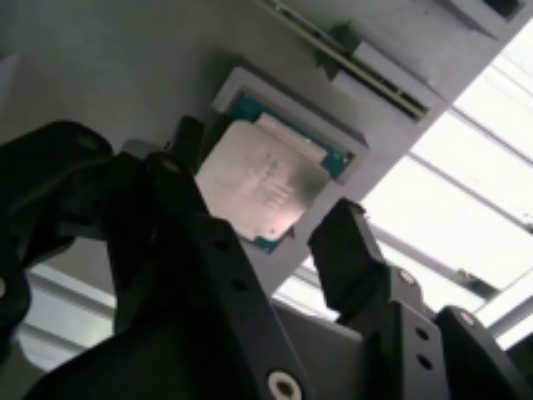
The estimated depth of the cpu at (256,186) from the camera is 0.163 m.
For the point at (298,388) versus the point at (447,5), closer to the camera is the point at (298,388).
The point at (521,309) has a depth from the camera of 0.228 m.
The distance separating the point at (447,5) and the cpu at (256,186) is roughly 0.084 m.
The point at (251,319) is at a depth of 0.072 m.
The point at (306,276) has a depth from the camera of 0.215 m.
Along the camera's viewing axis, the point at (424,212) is 0.197 m out.
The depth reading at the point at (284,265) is 0.203 m.
